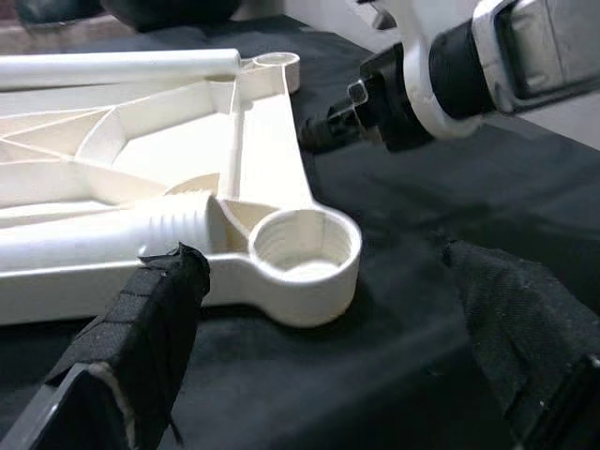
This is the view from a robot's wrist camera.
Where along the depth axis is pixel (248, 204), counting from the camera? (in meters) Maybe 0.224m.
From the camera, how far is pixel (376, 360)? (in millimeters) About 176mm from the camera.
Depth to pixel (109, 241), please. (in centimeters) Estimated at 20.4cm.
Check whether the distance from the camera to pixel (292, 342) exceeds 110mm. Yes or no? Yes
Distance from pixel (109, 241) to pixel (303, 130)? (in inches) Looks like 6.6in.
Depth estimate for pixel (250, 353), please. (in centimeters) 18.3cm or so.
